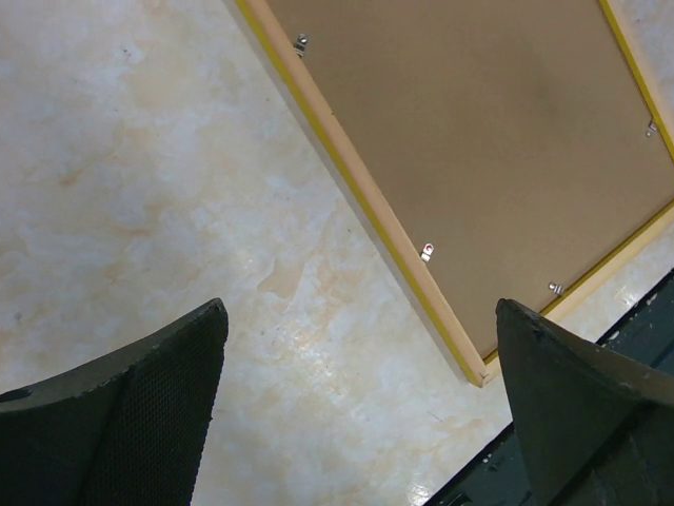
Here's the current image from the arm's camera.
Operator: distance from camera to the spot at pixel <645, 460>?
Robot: Roughly 2.7 inches.
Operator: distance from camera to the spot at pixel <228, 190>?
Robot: Roughly 14.2 inches.
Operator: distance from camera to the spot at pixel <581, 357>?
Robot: Roughly 3.9 inches.
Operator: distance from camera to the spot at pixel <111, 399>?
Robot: Roughly 3.2 inches.
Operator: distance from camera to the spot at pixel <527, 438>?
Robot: Roughly 4.6 inches.
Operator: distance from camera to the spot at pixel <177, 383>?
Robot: Roughly 4.3 inches.
